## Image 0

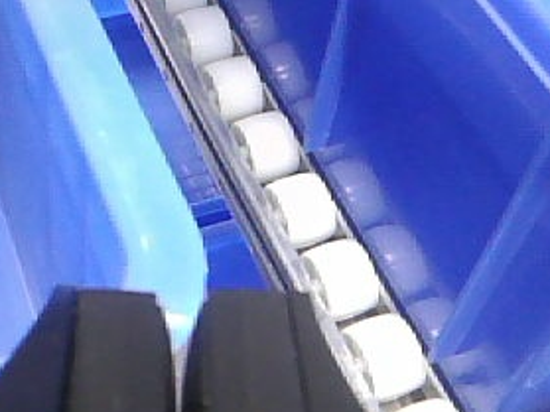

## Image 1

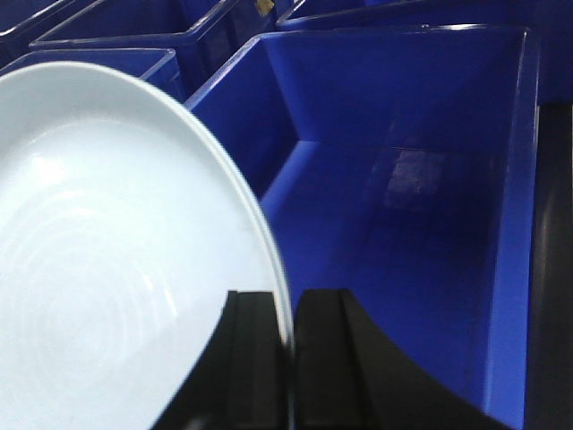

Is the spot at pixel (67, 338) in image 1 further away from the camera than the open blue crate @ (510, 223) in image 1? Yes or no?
No.
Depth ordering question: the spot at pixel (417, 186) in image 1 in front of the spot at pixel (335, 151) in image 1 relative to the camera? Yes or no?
Yes.
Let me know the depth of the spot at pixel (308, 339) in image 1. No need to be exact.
I'd say 0.10 meters.
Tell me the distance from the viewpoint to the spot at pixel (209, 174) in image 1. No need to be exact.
I'd estimate 0.13 meters.
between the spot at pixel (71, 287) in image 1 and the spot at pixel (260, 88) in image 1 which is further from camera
The farther one is the spot at pixel (260, 88) in image 1.
